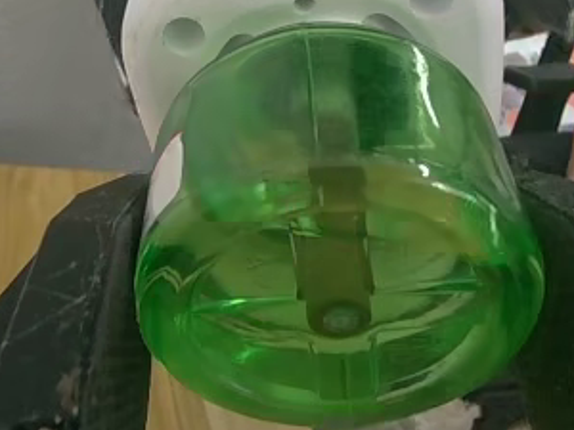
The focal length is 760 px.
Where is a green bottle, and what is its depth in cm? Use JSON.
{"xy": [341, 272], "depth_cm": 7.5}
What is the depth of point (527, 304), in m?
0.075
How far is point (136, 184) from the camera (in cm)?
8.9
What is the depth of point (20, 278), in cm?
7.0
